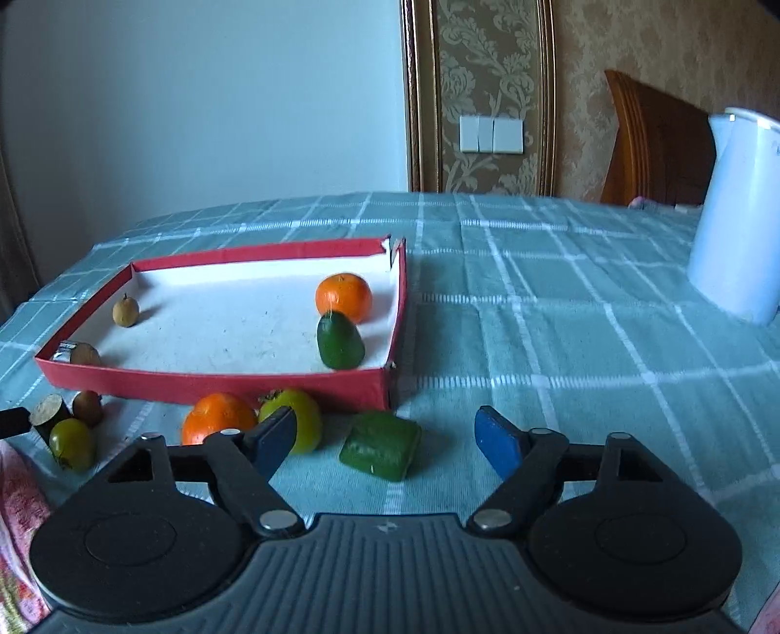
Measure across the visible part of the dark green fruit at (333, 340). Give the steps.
Real span ≈ 3.0 cm
Edge pixels: (317, 340), (361, 340)
Span in the image = 361 − 317 = 44 px
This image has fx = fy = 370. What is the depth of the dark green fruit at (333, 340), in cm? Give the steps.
Distance from the camera = focal length × real span ÷ span in the image = 370 × 3.0 ÷ 44 = 25.2 cm
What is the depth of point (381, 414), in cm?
17.7
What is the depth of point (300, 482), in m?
0.172
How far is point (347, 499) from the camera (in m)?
0.163
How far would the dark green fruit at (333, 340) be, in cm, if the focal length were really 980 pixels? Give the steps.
Distance from the camera = focal length × real span ÷ span in the image = 980 × 3.0 ÷ 44 = 66.8 cm
